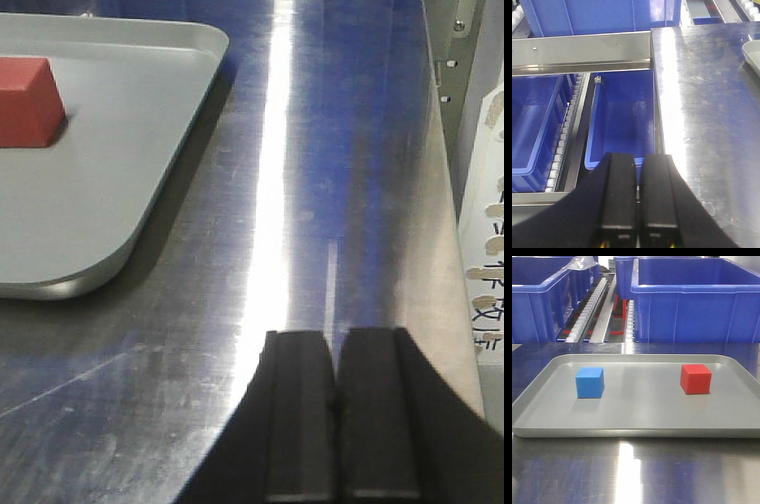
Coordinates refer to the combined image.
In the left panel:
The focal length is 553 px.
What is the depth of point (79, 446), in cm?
18.3
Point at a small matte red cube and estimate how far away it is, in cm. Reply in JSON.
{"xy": [19, 102], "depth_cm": 28.2}
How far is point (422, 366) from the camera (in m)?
0.097
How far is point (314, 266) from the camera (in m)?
0.249
